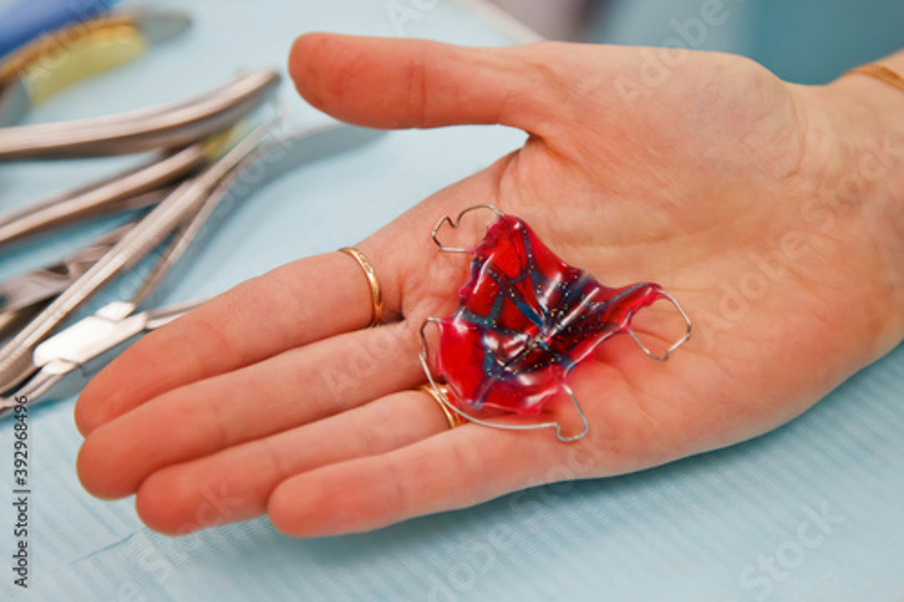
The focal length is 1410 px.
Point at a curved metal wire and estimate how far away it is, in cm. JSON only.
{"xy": [492, 423], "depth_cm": 28.4}
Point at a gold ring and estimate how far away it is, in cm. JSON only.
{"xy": [371, 282], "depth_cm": 30.8}
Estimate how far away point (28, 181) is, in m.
0.372
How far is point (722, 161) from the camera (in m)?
0.320
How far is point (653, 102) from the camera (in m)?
0.316
